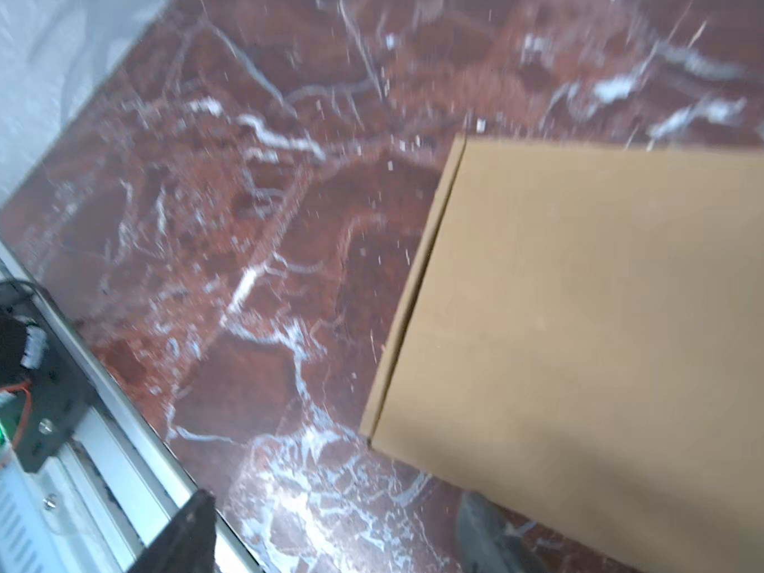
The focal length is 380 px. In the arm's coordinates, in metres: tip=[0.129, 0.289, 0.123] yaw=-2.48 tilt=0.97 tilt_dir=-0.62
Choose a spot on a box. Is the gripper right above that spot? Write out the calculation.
Box: at (626, 372)
Where the gripper would land: (417, 495)
Error right in the picture ≈ 0.092 m
Error up in the picture ≈ 0.040 m
Picture right, in the arm's axes = (cos(yaw), sin(yaw)) = (cos(-2.48), sin(-2.48)) = (-0.789, -0.614)
Picture up, in the arm's axes = (-sin(yaw), cos(yaw)) = (0.614, -0.789)
Move = error right * picture right + error up * picture up = 0.092 * (-0.789, -0.614) + 0.040 * (0.614, -0.789) = (-0.048, -0.088) m
Target = tip + move = (0.129, 0.289) + (-0.048, -0.088) = (0.081, 0.201) m
Length of the move = sqrt((-0.048)^2 + (-0.088)^2) = 0.100 m
Lined up (within 0.02 m)? 0.100 >= 0.02, so no
